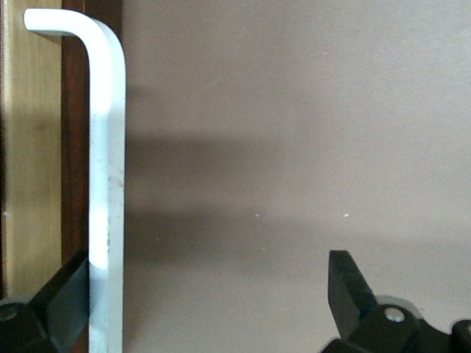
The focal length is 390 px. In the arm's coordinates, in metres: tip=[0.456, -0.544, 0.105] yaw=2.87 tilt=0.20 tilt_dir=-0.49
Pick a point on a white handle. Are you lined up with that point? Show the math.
White handle: pixel (102, 44)
Spot straight below the gripper: (256, 207)
Offset right in the picture ≈ -0.025 m
Offset up in the picture ≈ 0.092 m
Picture right, in the arm's axes = (cos(yaw), sin(yaw)) = (cos(2.87), sin(2.87)) = (-0.963, 0.268)
Picture up, in the arm's axes = (-sin(yaw), cos(yaw)) = (-0.268, -0.963)
Move = offset right × picture right + offset up × picture up = -0.025 × (-0.963, 0.268) + 0.092 × (-0.268, -0.963) = (-0.001, -0.095) m
New position = tip + move = (0.456, -0.544) + (-0.001, -0.095) = (0.455, -0.639) m
Distance to move = √((-0.001)² + (-0.095)²) = 0.095 m
Lined up (within 0.02 m)? 0.095 ≥ 0.02, so no
